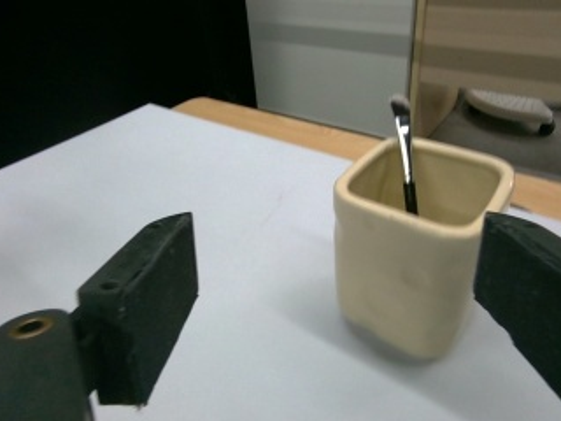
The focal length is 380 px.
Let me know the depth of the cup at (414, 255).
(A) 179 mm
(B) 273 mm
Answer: (A)
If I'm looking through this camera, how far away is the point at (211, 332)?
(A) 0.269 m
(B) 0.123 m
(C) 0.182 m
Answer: (A)
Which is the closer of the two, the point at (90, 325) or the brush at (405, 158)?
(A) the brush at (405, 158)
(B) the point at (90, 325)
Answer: (B)
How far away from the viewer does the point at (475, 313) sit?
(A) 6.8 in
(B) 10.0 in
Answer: (B)
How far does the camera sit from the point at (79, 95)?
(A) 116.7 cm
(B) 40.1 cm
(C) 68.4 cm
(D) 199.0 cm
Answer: (A)
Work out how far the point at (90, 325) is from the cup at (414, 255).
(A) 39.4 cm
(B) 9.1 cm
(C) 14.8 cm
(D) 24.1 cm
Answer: (C)
